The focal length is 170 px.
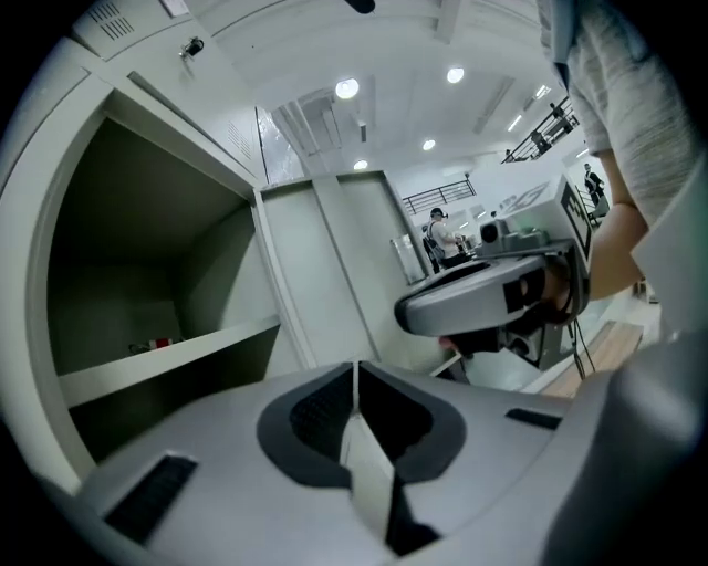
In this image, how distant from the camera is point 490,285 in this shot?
7.3cm

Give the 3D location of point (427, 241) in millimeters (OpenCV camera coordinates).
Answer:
(1097, -635, 2348)

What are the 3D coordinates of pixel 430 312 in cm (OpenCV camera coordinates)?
(4.1, 1.6, 8.5)

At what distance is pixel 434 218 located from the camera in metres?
2.306

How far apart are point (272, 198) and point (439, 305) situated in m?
0.292

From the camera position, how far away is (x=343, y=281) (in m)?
0.259

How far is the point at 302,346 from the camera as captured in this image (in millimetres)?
225

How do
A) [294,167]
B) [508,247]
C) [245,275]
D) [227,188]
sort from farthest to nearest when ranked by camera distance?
[294,167]
[245,275]
[227,188]
[508,247]

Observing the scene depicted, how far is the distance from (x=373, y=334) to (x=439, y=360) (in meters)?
0.152

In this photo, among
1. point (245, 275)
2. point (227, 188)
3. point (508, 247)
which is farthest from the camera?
point (245, 275)

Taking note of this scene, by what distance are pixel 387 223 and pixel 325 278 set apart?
0.497ft

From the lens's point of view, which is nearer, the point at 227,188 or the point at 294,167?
the point at 227,188

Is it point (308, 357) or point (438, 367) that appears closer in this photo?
point (308, 357)

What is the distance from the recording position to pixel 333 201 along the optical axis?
260 mm

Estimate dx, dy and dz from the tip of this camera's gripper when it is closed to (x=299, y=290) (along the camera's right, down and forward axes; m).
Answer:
(-0.091, -0.044, 0.135)

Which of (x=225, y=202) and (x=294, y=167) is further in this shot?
(x=294, y=167)

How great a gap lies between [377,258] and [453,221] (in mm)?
5743

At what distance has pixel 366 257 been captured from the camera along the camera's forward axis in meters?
0.273

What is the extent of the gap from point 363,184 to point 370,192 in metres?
0.022

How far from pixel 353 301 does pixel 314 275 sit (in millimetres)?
72

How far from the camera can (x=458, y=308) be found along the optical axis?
0.262 feet

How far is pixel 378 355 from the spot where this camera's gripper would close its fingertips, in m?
0.159

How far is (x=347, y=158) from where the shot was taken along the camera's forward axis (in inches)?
153.34

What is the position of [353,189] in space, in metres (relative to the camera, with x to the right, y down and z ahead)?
(-0.002, -0.174, 0.284)

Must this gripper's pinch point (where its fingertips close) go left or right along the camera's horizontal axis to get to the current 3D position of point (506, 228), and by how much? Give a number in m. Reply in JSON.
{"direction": "right", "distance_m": 0.135}

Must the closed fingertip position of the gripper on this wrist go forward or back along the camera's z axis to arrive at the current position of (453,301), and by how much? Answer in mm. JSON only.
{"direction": "back", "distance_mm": 29}

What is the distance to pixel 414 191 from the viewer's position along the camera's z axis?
4.577 meters
